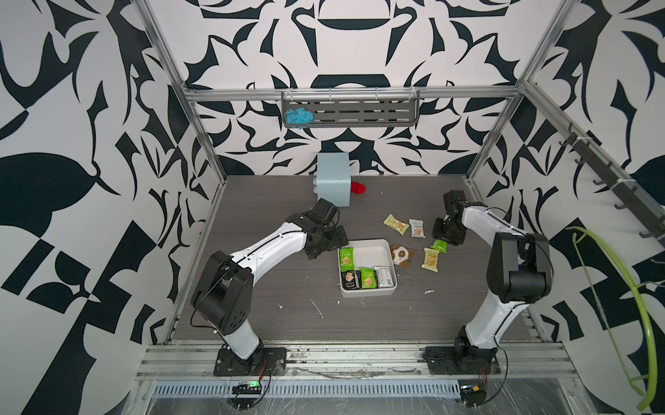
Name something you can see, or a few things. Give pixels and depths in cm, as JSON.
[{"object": "green hose", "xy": [631, 378], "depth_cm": 55.0}, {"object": "blue crumpled cloth", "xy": [300, 117], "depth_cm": 92.5}, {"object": "red small object", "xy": [357, 188], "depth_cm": 117.5}, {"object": "black hook rail", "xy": [608, 173], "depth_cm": 60.2}]
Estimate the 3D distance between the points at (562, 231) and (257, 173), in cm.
116.8
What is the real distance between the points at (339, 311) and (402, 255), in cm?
29.5
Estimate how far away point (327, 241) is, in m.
0.768
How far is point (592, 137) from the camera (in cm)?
68.8
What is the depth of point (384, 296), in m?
0.866
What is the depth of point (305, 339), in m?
0.793
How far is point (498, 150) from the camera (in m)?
1.078
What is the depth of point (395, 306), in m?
0.857
